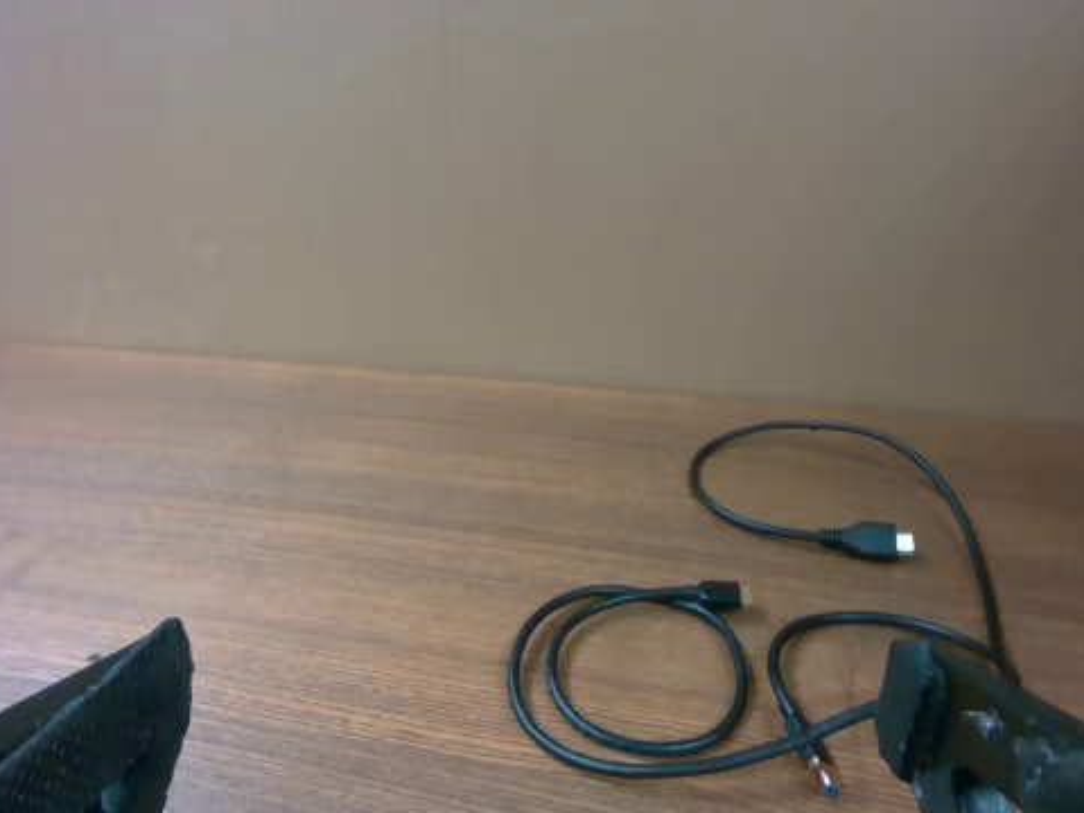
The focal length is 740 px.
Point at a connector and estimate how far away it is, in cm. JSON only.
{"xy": [872, 540], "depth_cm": 41.4}
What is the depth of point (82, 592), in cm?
38.8
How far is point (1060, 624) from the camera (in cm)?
37.1
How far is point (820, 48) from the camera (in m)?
0.506
